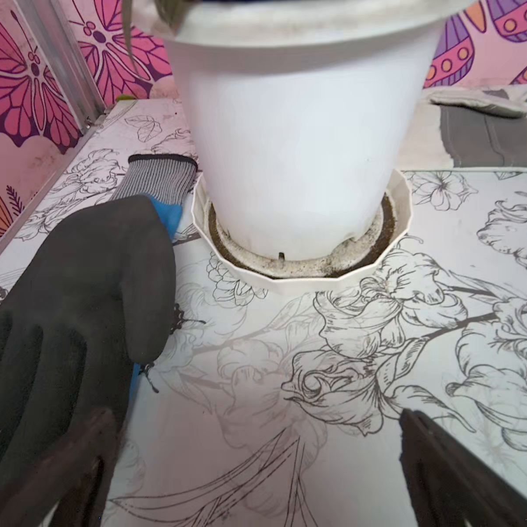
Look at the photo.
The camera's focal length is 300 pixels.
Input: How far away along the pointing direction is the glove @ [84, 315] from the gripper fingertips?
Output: 0.077 m.
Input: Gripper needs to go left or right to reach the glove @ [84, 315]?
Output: Left.
